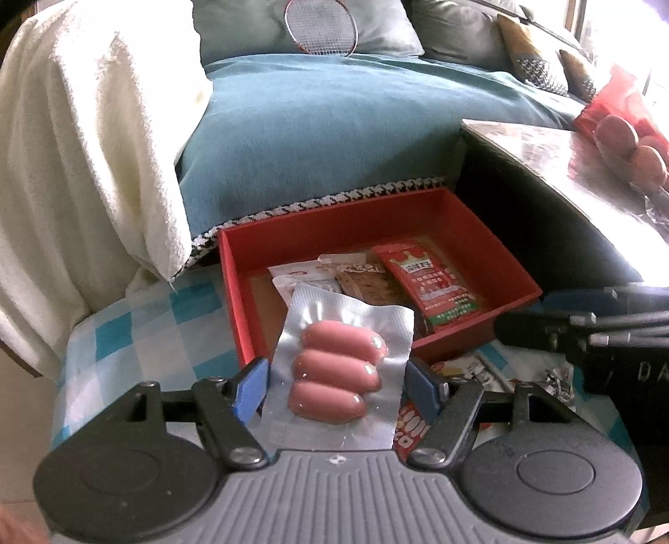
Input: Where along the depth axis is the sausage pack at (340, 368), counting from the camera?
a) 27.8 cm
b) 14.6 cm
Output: b)
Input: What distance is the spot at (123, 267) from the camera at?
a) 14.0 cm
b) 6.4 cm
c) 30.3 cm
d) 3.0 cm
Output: c)
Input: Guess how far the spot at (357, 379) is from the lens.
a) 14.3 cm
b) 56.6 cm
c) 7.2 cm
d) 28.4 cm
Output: a)
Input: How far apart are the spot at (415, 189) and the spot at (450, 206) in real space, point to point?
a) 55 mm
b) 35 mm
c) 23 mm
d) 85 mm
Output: a)
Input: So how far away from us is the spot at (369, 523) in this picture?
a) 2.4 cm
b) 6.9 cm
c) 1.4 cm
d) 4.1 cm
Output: d)
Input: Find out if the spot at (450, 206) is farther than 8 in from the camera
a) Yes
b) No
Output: a)
